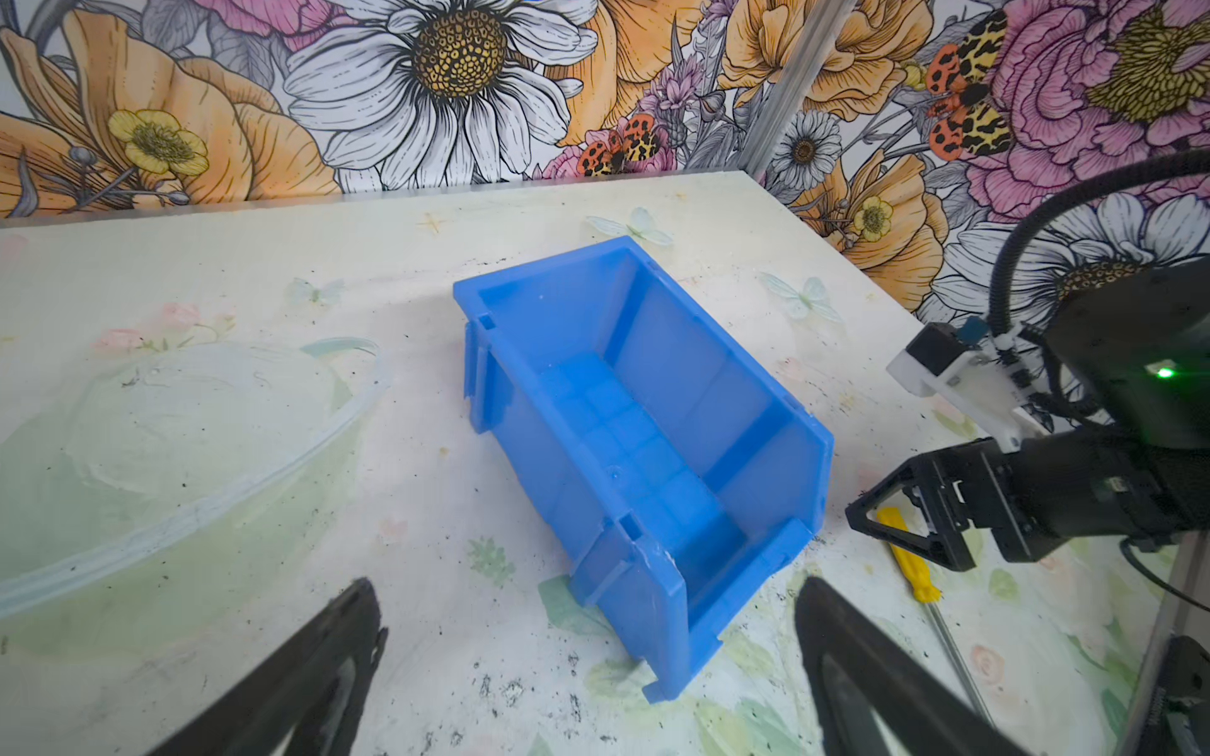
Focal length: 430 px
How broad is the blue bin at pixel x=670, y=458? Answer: about 24.6cm
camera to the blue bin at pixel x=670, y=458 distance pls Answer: about 36.2cm
